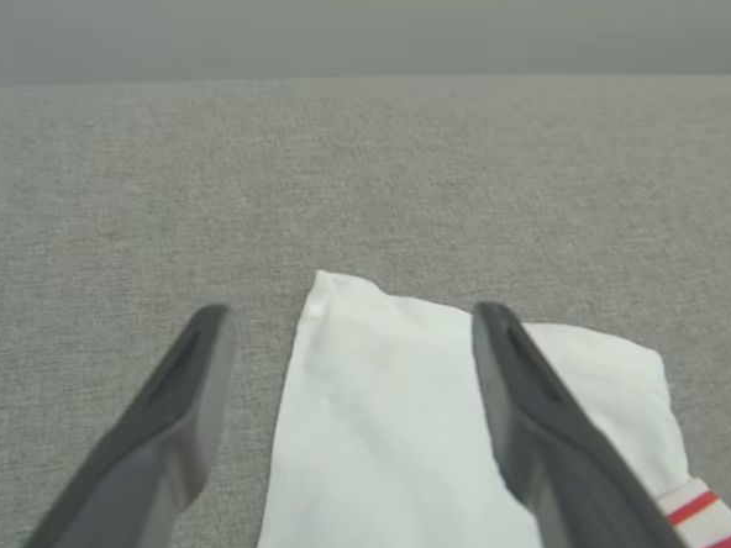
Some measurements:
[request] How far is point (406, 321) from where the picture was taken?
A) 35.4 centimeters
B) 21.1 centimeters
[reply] B) 21.1 centimeters
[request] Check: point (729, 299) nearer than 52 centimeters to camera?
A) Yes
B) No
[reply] A) Yes
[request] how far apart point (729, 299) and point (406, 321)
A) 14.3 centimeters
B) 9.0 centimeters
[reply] A) 14.3 centimeters
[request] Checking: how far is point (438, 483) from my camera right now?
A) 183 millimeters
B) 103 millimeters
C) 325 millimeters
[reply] A) 183 millimeters
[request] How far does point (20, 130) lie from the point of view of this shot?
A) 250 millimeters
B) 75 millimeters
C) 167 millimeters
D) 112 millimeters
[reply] A) 250 millimeters
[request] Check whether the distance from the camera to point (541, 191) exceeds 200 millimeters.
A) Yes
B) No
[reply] A) Yes
